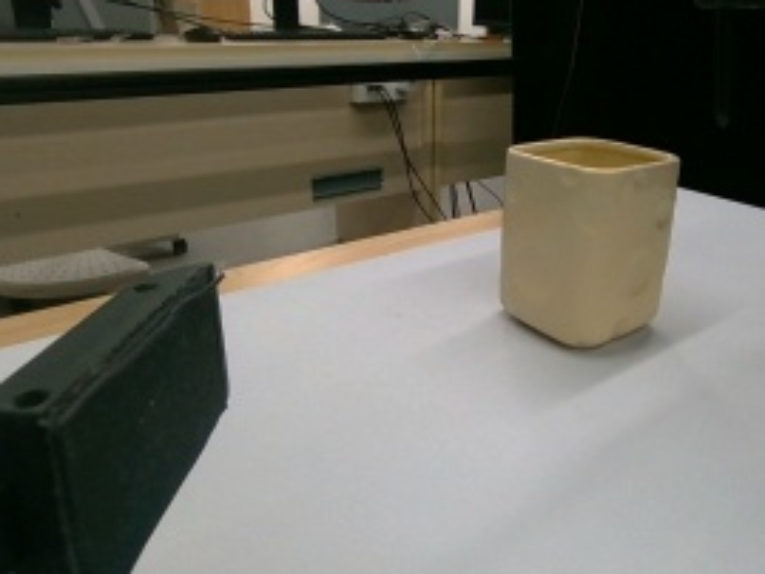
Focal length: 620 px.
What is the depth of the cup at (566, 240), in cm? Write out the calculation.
Actual size ≈ 9.7 cm
Edges: (502, 235), (666, 250)
Size in the image = sqrt((666 - 502)^2 + (250 - 235)^2) = 165 px
Distance from the camera = focal length * actual size / size in the image = 620 * 9.7 / 165 = 36.4 cm
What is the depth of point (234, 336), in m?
0.38
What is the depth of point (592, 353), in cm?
36.4
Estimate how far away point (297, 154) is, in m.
1.54
